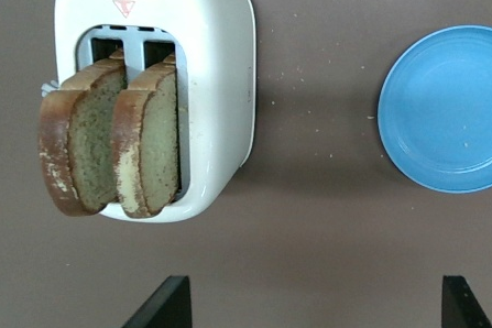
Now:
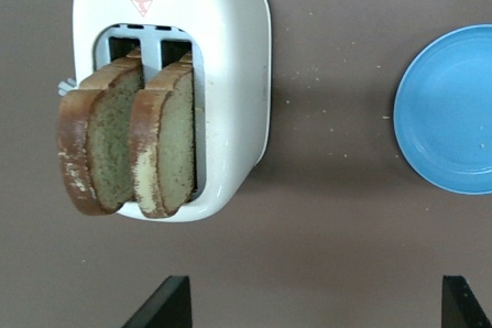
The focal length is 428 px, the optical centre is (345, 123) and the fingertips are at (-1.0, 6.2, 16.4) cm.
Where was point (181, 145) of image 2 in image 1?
[164, 146]
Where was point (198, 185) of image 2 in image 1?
[182, 185]
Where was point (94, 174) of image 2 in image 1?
[76, 174]
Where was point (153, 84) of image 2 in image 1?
[135, 84]
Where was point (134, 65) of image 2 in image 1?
[117, 66]
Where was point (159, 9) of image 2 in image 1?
[141, 10]
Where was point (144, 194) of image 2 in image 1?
[127, 194]
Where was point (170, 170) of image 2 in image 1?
[152, 169]
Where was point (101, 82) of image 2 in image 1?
[83, 82]
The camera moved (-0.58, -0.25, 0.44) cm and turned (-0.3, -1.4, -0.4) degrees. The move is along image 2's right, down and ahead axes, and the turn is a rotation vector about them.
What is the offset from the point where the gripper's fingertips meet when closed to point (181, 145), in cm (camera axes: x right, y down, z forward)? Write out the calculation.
In image 1: (164, 146)
Lens distortion: small
Without the rotation = (164, 146) rotated by (0.3, 1.4, 0.4) degrees = (176, 142)
Shift in x = 176 - 181 = -5 px, too small to triangulate
Estimated depth ≈ 33.0 cm
Right of the camera = (x - centre x) * depth / focal length = (181 - 345) * 33.0 / 428 = -12.6 cm
Down from the camera = (y - centre y) * depth / focal length = (145 - 123) * 33.0 / 428 = 1.7 cm
From the fingertips = (right, down, depth) - fingertips = (-12.6, 1.7, 33.0) - (-1.0, 6.2, 16.4) = (-11.6, -4.5, 16.6) cm
Between the fingers? no
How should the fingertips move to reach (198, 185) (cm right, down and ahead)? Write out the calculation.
In image 1: (182, 185)
Lens distortion: small
Without the rotation = (182, 185) rotated by (0.3, 1.4, 0.4) degrees = (194, 181)
Shift in x = 194 - 198 = -4 px, too small to triangulate
Estimated depth ≈ 36.6 cm
Right of the camera = (x - centre x) * depth / focal length = (198 - 345) * 36.6 / 428 = -12.6 cm
Down from the camera = (y - centre y) * depth / focal length = (185 - 123) * 36.6 / 428 = 5.3 cm
From the fingertips = (right, down, depth) - fingertips = (-12.6, 5.3, 36.6) - (-1.0, 6.2, 16.4) = (-11.6, -0.9, 20.2) cm
Between the fingers? no
